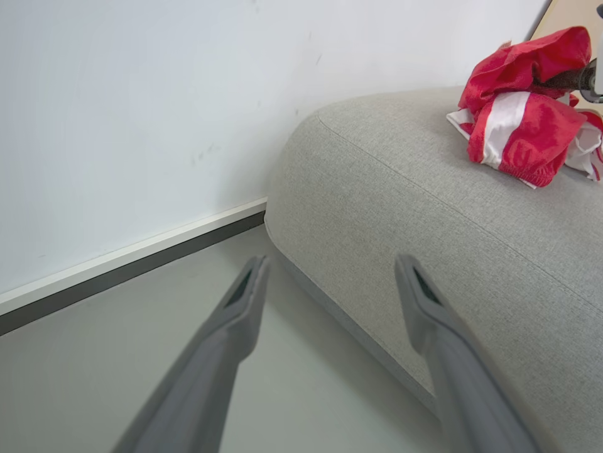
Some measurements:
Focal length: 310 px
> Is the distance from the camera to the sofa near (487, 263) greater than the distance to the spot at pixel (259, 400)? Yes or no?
no
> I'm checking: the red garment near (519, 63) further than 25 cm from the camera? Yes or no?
yes
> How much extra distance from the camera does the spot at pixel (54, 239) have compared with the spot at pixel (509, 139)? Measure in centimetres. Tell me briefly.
Roughly 9.9 cm farther from the camera.
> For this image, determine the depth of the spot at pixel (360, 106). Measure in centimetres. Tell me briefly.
44.5 cm or so.
